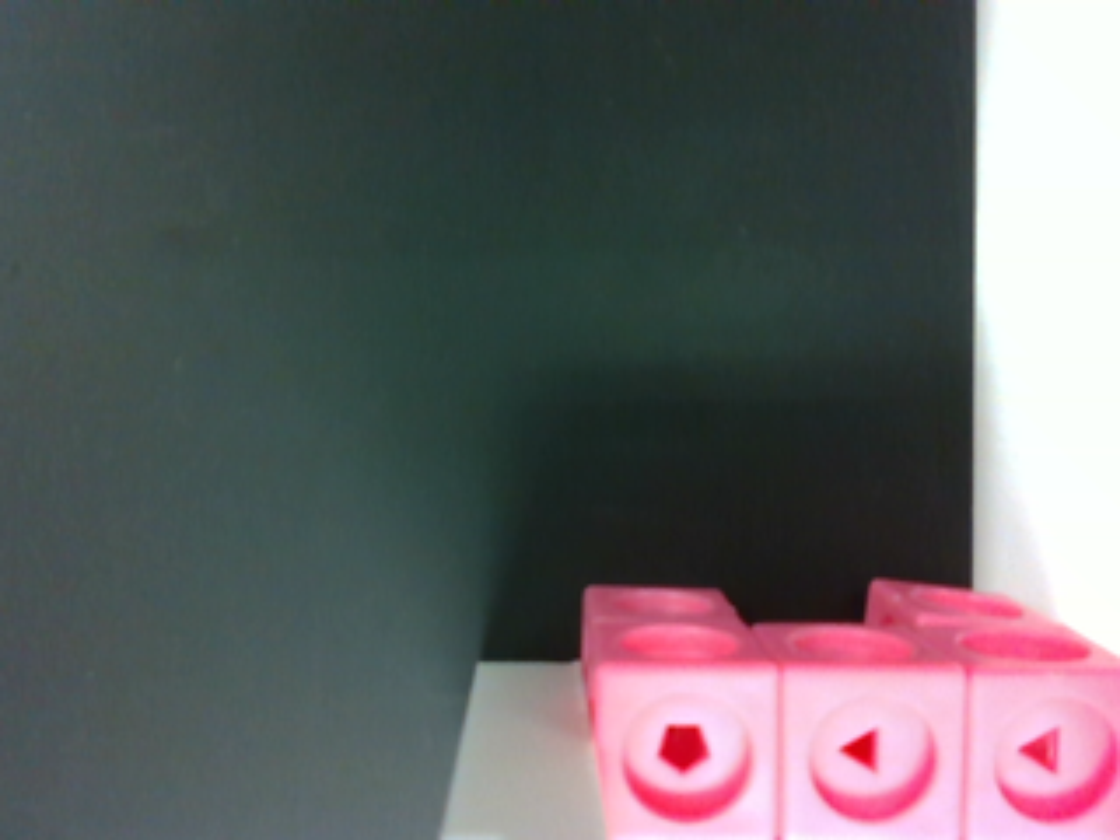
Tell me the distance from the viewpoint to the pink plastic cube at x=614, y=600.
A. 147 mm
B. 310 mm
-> A
